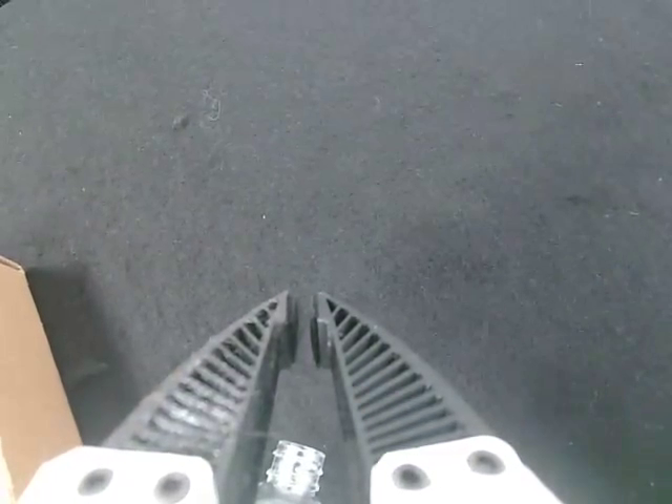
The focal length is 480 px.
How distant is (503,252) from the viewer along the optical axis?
0.20 m

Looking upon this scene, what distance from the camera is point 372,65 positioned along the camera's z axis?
251mm

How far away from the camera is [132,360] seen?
0.729ft

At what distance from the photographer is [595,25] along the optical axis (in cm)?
23.0

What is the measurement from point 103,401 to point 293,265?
0.349ft

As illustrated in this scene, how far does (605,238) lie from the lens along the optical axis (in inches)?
7.81

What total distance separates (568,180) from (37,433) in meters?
0.24

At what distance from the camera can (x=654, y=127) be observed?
0.684ft

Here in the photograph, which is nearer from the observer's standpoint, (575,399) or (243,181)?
(575,399)

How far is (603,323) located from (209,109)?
21.6 cm

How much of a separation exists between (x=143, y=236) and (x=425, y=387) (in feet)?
0.62

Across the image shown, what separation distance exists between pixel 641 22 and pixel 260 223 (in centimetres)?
20.5

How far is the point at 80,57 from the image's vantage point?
0.29m

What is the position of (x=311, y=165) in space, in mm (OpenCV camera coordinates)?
(-9, -42, 238)

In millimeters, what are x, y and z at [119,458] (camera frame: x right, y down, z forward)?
(-35, 35, 79)

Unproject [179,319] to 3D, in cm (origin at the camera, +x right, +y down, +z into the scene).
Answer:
(-7.0, 3.4, 22.4)

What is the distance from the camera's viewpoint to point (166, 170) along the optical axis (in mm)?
254

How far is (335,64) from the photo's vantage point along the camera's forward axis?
256 mm

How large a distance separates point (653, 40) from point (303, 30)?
0.17 metres
